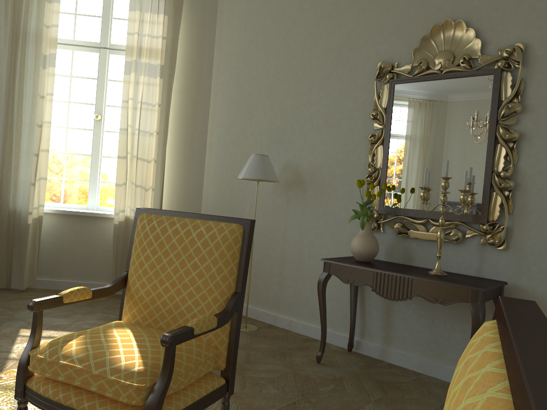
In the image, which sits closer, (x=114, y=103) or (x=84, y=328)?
(x=84, y=328)

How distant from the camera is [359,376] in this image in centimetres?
329

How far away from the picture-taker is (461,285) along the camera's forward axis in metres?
2.79

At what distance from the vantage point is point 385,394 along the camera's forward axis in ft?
9.91

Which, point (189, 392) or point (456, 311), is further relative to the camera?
point (456, 311)

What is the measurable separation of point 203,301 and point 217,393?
387 millimetres

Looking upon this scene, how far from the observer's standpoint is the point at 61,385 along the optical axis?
5.88 ft

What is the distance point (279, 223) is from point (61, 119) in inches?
113

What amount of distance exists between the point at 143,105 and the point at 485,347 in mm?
4836

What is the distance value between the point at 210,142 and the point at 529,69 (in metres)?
3.11

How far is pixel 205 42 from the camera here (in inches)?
202

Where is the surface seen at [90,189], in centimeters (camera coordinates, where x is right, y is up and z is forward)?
(-208, 18, 538)

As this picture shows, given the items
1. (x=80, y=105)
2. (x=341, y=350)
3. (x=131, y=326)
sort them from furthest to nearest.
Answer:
(x=80, y=105) > (x=341, y=350) > (x=131, y=326)

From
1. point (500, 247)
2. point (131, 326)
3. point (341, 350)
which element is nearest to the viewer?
point (131, 326)

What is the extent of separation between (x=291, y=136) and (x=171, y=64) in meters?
1.59

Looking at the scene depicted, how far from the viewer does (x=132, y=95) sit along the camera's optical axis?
4993mm

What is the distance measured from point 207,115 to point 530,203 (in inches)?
130

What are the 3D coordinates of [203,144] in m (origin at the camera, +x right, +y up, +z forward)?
(-0.76, 0.66, 5.16)

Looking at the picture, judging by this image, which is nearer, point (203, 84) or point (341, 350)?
point (341, 350)

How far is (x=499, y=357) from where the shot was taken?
47cm

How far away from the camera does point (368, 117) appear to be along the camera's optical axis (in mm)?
3852

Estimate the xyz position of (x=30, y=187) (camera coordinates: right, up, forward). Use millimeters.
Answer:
(-2452, 175, 4784)

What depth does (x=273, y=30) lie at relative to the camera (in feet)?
15.0
